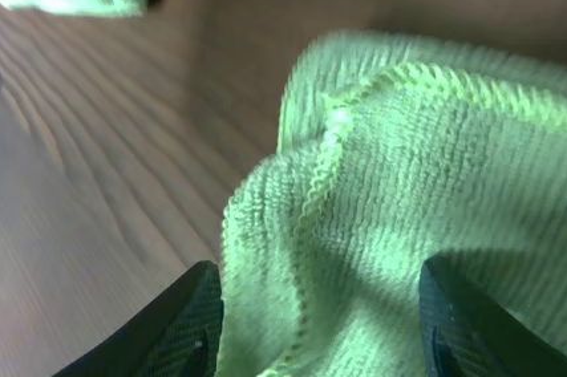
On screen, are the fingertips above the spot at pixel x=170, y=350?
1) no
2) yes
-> 2) yes
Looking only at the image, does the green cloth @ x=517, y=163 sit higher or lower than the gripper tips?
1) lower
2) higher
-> 2) higher
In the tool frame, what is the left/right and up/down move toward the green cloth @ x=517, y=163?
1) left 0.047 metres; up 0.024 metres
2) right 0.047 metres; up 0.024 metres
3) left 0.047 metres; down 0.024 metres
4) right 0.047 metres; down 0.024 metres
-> 2) right 0.047 metres; up 0.024 metres
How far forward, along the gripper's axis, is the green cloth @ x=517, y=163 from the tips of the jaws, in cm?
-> 1.6 centimetres.
